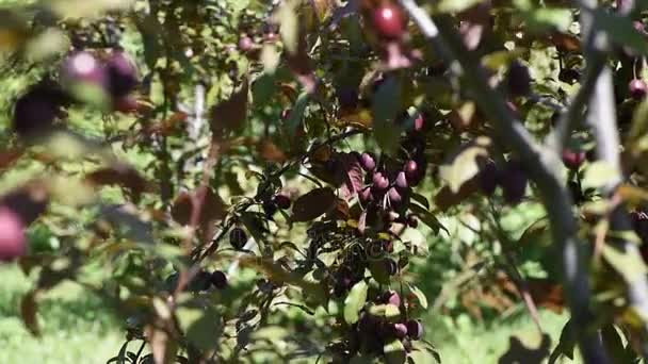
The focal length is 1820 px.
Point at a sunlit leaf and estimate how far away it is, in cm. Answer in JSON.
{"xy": [355, 302], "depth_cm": 193.1}
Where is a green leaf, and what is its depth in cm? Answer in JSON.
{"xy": [387, 113], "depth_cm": 128.9}
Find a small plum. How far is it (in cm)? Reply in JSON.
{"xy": [120, 73], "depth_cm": 124.8}
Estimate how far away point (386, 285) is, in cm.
201.6
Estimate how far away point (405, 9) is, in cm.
120.7
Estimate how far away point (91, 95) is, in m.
1.173
